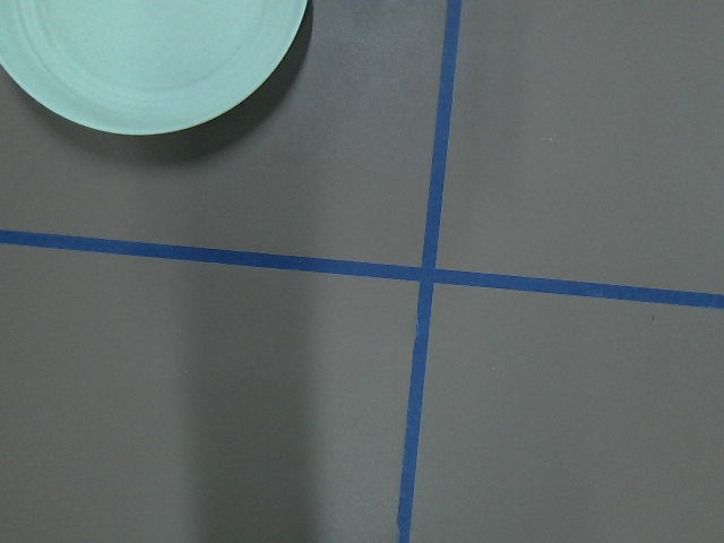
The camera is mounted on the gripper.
Find the distance between the mint green plate at 146,57 and the camera.
about 367 millimeters
Say the depth of pixel 75,226.
about 375 millimeters
What's the straight distance from pixel 109,55 over to the mint green plate at 146,57?
about 26 millimeters
How far from the camera would you say pixel 109,55 is?
about 367 millimeters
How far is pixel 173,388 from me, looking through this camera?
about 377 millimeters
I need to know if pixel 68,33 is closer than 200 millimeters to the camera.
no
Range to pixel 660,465?
about 375 millimeters
depth from camera for pixel 462,93
about 370 millimeters
